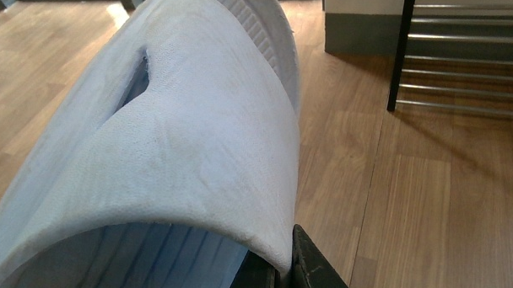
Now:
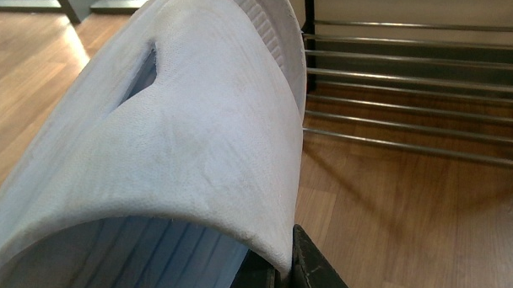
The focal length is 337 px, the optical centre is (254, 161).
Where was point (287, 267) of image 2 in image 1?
on the gripper
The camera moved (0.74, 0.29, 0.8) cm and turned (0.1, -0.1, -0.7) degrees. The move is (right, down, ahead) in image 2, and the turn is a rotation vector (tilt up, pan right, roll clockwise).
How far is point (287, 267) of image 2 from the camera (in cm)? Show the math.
In image 1: it moves with the camera, so can't triangulate
Depth by eye ≈ 7.7 cm
